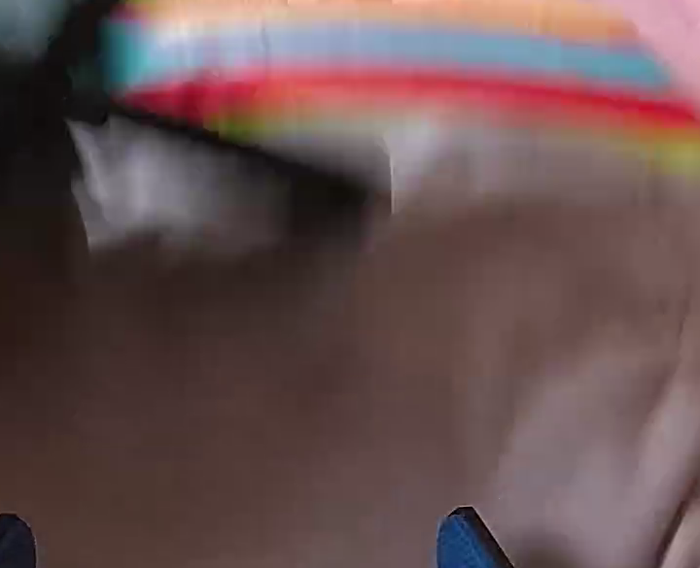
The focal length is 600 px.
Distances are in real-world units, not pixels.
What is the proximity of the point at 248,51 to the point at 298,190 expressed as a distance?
27.1 cm

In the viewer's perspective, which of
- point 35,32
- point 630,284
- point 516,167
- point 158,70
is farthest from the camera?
point 158,70

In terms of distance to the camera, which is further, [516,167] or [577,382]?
[516,167]

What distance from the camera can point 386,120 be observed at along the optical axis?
0.228m

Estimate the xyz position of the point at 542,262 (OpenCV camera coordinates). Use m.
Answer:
(0.056, -0.007, 0.170)

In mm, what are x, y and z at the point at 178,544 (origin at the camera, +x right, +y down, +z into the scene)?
(-38, 60, 125)

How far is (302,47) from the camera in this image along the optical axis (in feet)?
1.260

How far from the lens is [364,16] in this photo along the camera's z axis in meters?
0.430

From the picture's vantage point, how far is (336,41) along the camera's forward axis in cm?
39.2

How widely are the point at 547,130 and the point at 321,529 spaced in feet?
0.545

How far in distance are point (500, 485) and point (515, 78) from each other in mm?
280

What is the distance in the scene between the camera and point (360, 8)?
0.445 metres

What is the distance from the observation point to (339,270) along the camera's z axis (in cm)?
17.7

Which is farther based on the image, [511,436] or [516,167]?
[516,167]

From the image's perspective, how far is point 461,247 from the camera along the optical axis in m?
0.178

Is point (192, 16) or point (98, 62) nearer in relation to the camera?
point (98, 62)

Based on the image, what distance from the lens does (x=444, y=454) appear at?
0.448ft

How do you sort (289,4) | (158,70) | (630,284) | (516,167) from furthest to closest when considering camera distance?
(289,4)
(158,70)
(516,167)
(630,284)

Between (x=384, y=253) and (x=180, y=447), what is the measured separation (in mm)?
81

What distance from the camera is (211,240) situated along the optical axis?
188 millimetres

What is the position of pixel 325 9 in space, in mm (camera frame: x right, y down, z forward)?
(-11, -221, 447)

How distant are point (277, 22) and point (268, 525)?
0.395 metres

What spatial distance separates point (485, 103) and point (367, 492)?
0.809 feet
